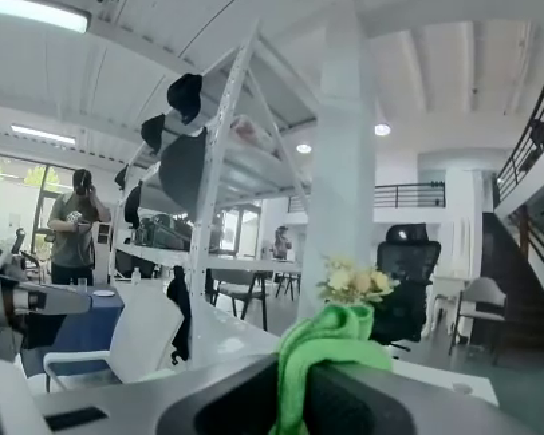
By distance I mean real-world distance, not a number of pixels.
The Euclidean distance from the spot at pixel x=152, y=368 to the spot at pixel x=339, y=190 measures 33.2 inches.
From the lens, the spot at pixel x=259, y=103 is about 27.6 inches away.
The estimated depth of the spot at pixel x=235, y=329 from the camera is 41.6 inches.
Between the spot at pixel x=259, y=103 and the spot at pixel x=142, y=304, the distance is 32.2 inches.
